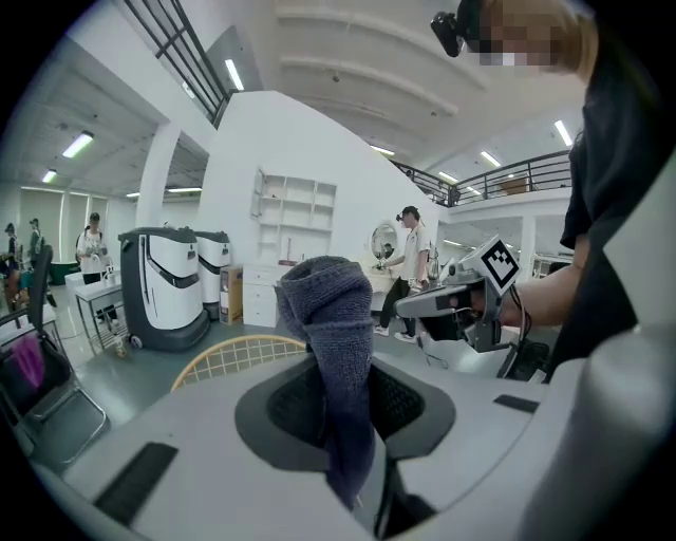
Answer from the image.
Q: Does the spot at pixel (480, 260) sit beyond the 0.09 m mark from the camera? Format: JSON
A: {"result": true}
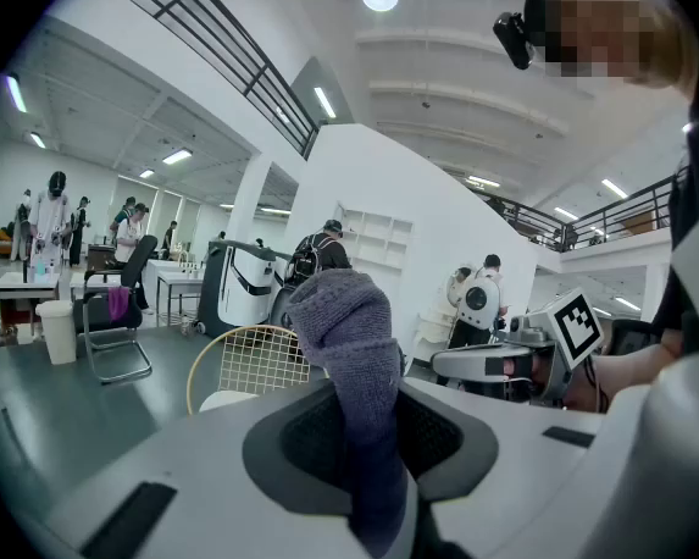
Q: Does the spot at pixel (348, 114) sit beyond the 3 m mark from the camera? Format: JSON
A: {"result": true}
